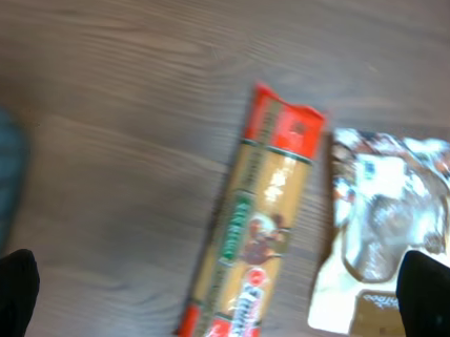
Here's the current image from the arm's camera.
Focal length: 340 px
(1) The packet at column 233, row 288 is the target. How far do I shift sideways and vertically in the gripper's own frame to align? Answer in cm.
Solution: Right: 2.2 cm, then down: 21.2 cm.
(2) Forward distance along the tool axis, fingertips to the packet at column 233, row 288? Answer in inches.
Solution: 7.2 in.
